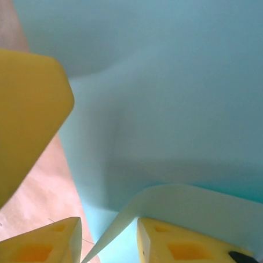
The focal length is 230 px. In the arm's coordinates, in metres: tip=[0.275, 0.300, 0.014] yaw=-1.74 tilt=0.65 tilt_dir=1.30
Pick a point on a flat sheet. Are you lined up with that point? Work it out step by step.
Flat sheet: pixel (185, 87)
Where the gripper would land, going straight down: (121, 217)
Offset right in the picture ≈ 0.022 m
Offset up in the picture ≈ 0.057 m
Picture right, in the arm's axes = (cos(yaw), sin(yaw)) = (cos(-1.74), sin(-1.74)) = (-0.168, -0.986)
Picture up, in the arm's axes = (-sin(yaw), cos(yaw)) = (0.986, -0.168)
Move = offset right * picture right + offset up * picture up = 0.022 * (-0.168, -0.986) + 0.057 * (0.986, -0.168) = (0.053, -0.031) m
Target = tip + move = (0.275, 0.300) + (0.053, -0.031) = (0.328, 0.269) m
Distance to move = sqrt(0.053^2 + (-0.031)^2) = 0.061 m
Lined up (within 0.02 m)? 0.061 >= 0.02, so no
